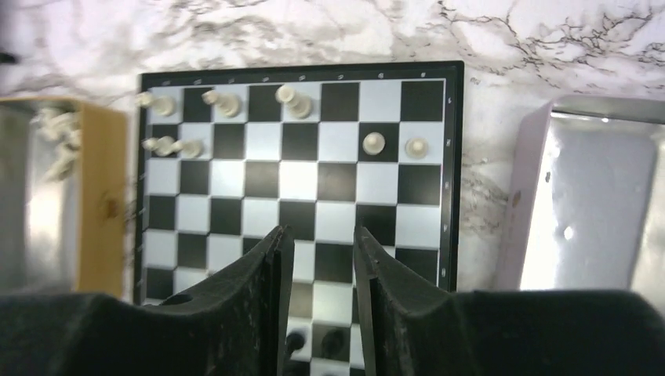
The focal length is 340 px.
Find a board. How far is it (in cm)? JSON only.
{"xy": [282, 170], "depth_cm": 27.9}
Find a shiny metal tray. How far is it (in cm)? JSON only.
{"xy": [585, 222], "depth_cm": 24.8}
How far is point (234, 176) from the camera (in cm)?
28.8
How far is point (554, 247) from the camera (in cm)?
25.1
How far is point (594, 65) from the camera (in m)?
0.25
